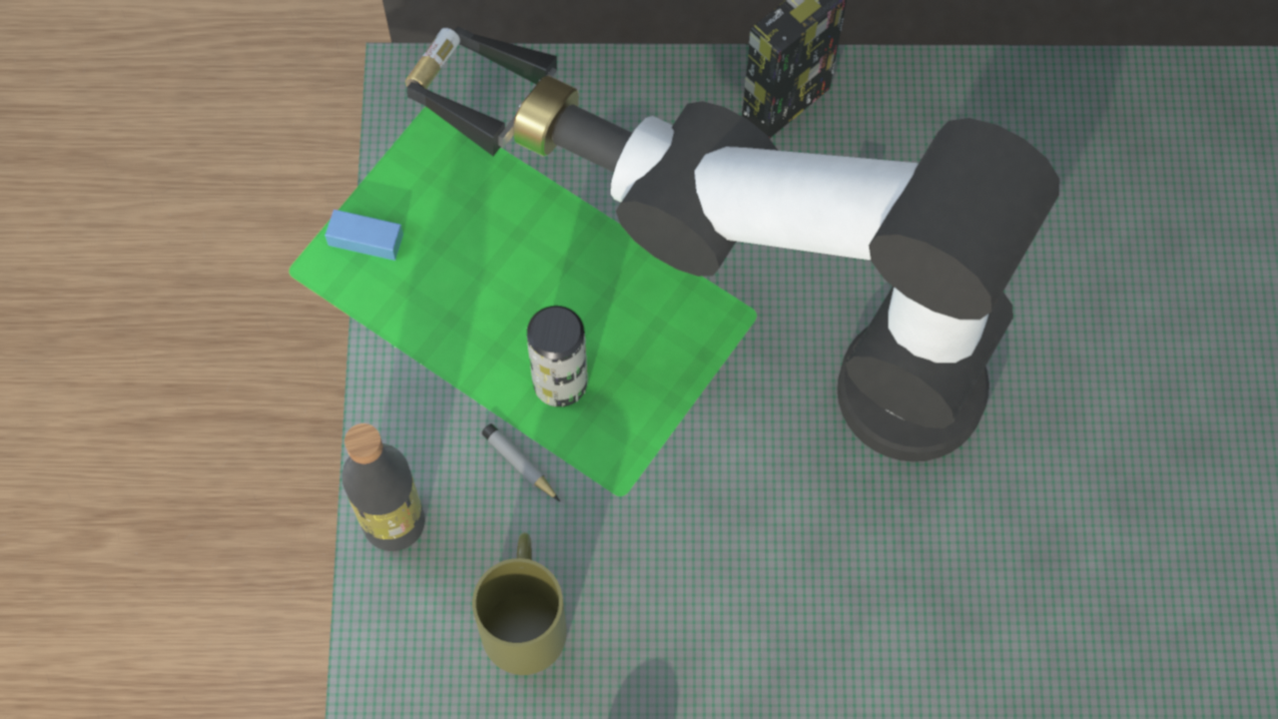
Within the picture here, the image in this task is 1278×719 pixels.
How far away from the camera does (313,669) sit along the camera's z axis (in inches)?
97.67

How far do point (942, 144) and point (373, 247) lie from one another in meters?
0.64

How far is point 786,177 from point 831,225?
0.07 meters

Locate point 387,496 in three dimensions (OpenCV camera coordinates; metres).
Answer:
(-0.219, 0.119, 1.721)

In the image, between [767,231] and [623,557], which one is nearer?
[767,231]

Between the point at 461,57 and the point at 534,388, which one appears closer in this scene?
the point at 534,388

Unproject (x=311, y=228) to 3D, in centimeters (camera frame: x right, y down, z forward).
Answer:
(-44.9, -18.0, 270.5)

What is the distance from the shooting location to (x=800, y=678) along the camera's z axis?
1.81 meters

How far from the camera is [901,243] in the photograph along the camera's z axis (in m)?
1.52

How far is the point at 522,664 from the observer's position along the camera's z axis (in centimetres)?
177.3

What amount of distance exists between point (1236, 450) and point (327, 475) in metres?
1.19

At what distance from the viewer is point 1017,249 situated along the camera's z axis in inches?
60.19

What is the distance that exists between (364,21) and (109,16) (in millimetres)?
366

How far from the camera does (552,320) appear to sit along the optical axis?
1.80 meters

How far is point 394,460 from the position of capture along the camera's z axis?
1.71 metres

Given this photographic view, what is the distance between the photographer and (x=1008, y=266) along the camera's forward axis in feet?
5.00

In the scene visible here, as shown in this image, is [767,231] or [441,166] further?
[441,166]
